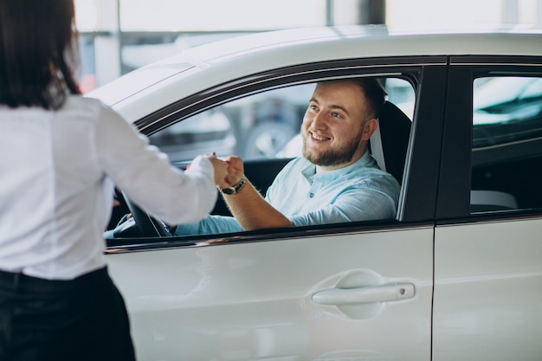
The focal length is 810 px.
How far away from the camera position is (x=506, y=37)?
8.64 ft

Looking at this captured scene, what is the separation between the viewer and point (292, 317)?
2.35 metres

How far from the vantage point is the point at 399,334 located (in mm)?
2398

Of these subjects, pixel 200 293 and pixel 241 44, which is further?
pixel 241 44

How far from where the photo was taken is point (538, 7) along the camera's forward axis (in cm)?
945

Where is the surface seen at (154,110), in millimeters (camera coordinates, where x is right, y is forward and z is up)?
(-341, 2375, 205)

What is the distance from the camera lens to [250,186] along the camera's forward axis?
260 centimetres

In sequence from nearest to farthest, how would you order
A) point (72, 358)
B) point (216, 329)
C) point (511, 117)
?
point (72, 358)
point (216, 329)
point (511, 117)

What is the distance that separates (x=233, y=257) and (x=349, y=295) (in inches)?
14.0

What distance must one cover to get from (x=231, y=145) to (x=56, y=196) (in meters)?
8.81

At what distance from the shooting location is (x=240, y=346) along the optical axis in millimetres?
2326

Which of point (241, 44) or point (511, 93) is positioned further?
point (511, 93)

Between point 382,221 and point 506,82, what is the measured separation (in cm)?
164

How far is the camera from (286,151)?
4898 millimetres

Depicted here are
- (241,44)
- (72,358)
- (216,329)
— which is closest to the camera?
(72,358)

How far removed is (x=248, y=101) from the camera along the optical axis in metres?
10.6

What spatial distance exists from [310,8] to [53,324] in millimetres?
10146

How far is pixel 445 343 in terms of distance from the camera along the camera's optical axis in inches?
95.4

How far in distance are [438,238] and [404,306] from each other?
23 centimetres

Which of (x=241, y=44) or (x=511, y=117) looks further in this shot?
(x=511, y=117)

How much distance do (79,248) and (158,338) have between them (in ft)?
2.09

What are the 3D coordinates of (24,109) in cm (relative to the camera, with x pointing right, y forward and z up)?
(-51, 170, 15)

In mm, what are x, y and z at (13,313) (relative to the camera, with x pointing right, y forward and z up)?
(-548, 1727, -283)
